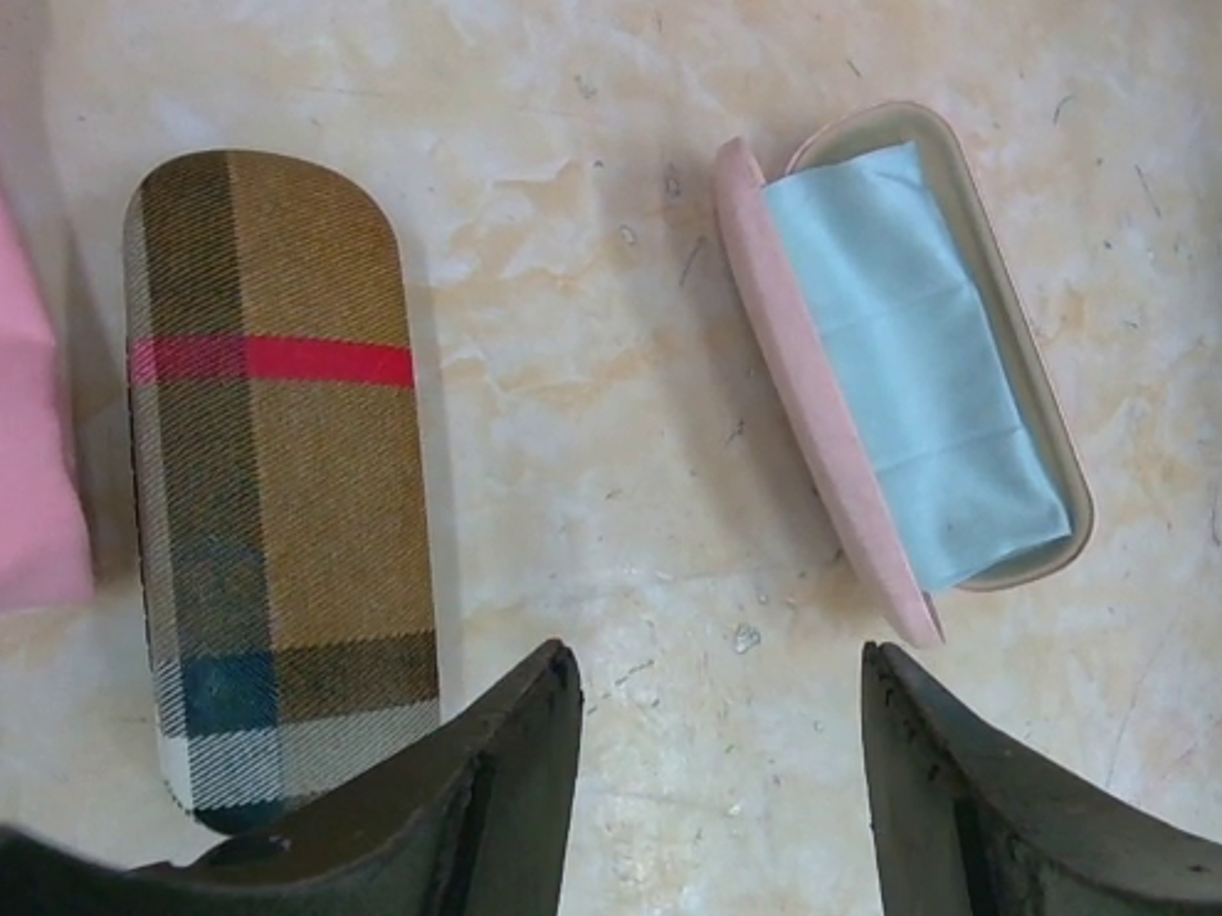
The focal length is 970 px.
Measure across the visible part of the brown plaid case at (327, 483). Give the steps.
True size ≈ 7.8 cm
Opposite edges: (137, 498), (442, 475)
Size in pixels = sqrt((442 - 137)^2 + (498 - 475)^2) = 306 px
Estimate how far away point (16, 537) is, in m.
0.196
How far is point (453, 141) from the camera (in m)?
0.273
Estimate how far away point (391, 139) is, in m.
0.265
